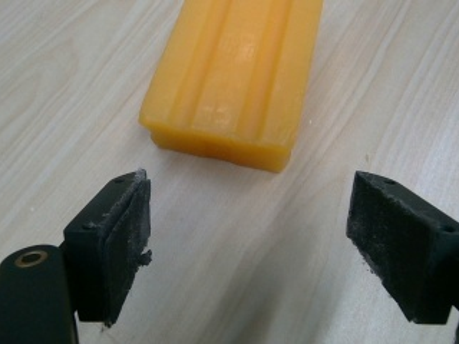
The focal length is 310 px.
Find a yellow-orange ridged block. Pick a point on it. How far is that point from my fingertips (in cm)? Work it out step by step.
Where the fingertips would meet: at (248, 192), depth ≈ 11.4 cm
Yellow-orange ridged block: at (221, 111), depth ≈ 13.8 cm
Ahead = object depth − fingertip depth = 13.8 − 11.4 = 2.4 cm
Right of the fingertips ≈ -1.0 cm
Down from the fingertips ≈ -3.4 cm
Distance = √(ahead² + right² + down²) = √(2.4² + (-1.0)² + (-3.4)²) = 4.3 cm
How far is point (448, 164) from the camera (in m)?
0.15
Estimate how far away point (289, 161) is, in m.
0.15
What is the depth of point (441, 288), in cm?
6.9
